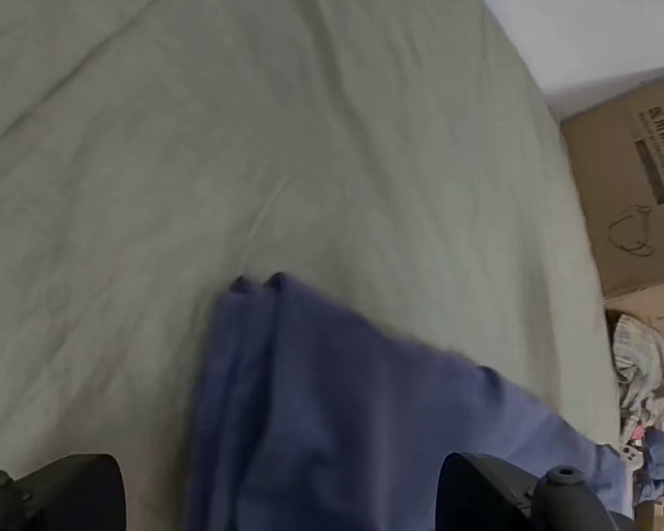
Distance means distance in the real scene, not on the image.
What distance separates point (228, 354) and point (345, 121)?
0.148 metres

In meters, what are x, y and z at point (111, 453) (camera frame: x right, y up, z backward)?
(-0.056, -0.049, -0.095)

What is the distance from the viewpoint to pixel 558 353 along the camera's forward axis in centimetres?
44.0

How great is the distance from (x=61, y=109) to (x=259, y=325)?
0.305ft

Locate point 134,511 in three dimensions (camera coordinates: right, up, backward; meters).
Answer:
(-0.050, -0.065, -0.094)

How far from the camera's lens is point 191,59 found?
15.4 centimetres

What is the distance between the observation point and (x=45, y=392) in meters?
0.087

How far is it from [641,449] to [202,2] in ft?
3.897

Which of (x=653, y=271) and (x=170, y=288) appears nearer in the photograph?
(x=170, y=288)

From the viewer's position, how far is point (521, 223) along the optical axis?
0.437m

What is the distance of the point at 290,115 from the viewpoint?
0.190 m

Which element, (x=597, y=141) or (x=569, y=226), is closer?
(x=569, y=226)

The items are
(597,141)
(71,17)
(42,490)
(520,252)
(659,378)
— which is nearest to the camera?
(42,490)

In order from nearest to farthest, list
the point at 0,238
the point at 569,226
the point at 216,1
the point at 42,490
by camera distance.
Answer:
the point at 42,490 → the point at 0,238 → the point at 216,1 → the point at 569,226

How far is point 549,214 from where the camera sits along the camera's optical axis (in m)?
0.577

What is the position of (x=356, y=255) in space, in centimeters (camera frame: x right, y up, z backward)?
(1.1, 0.5, -19.7)

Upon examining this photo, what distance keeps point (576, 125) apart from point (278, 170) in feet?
4.168

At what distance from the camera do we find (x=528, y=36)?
38.30 inches

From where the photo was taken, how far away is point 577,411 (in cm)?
46.8

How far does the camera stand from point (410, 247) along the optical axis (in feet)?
0.777

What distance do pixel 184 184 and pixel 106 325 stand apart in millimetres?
55

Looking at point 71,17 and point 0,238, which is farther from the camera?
point 71,17

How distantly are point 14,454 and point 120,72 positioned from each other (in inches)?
4.86
